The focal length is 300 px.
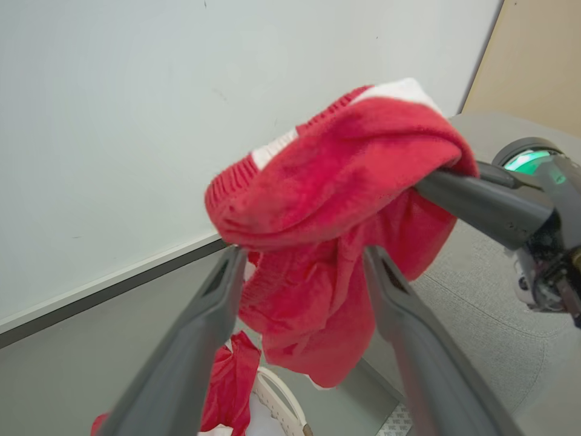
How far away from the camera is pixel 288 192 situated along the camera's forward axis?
4.05 inches

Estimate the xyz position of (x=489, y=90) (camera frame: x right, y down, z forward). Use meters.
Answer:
(0.909, -0.584, 1.327)

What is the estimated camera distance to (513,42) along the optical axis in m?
1.194

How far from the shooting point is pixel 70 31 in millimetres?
458

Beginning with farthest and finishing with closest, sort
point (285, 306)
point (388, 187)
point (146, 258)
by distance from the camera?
point (146, 258)
point (285, 306)
point (388, 187)

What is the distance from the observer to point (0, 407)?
507 mm

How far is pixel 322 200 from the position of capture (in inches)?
4.05

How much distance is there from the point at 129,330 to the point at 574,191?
2.552ft

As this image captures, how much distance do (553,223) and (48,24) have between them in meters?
0.639

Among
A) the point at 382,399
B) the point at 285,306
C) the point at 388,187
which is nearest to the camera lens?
the point at 388,187

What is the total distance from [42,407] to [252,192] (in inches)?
27.79

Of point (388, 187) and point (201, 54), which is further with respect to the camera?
point (201, 54)

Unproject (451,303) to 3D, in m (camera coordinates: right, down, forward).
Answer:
(0.223, 0.118, 0.398)

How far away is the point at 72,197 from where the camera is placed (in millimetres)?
568

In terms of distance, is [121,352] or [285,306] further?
[121,352]

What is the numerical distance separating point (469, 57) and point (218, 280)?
5.553ft

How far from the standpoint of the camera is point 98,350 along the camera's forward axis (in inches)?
24.33

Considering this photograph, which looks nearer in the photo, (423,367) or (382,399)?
(423,367)

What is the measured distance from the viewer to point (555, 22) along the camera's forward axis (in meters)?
1.058

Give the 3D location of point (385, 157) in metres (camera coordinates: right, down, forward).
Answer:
(0.034, -0.022, 0.105)

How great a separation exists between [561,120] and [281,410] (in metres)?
1.485

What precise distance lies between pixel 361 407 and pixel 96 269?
64.6cm

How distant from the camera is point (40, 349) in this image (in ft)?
1.993
